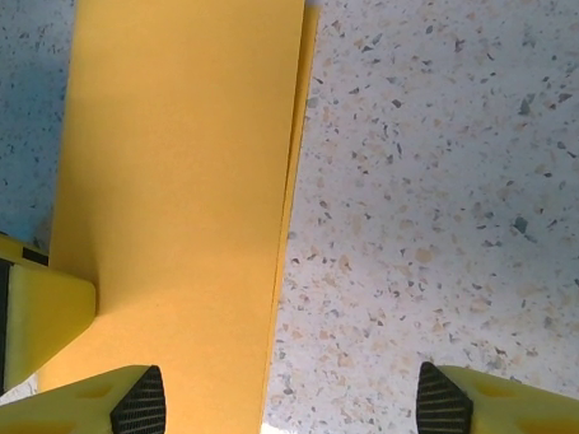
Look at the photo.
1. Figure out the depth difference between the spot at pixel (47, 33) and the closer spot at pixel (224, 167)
About 0.05 m
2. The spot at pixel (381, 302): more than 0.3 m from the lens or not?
No
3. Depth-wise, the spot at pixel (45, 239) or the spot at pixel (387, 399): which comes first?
The spot at pixel (387, 399)
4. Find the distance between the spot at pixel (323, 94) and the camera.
About 0.16 m
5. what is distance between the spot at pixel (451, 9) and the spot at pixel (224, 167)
About 0.08 m
